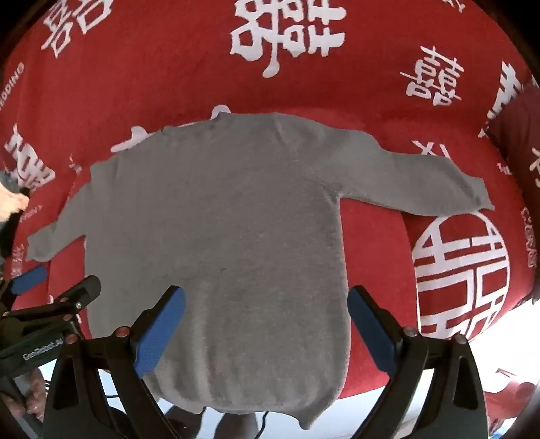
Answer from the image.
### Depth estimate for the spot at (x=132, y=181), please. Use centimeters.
31.2

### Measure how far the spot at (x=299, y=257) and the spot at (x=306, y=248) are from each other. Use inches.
0.6

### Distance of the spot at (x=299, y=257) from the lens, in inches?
10.0

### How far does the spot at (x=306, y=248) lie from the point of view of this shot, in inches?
10.2

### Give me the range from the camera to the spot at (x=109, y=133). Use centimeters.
34.7

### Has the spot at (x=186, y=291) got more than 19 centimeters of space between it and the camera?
yes

